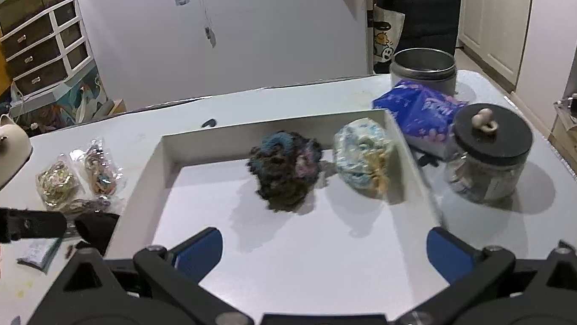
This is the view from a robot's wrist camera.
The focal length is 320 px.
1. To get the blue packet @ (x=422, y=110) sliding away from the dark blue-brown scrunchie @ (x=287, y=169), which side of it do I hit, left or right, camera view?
left
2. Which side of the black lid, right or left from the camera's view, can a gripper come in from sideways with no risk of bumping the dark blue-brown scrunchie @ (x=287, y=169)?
right
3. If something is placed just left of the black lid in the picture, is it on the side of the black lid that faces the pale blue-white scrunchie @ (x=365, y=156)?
yes
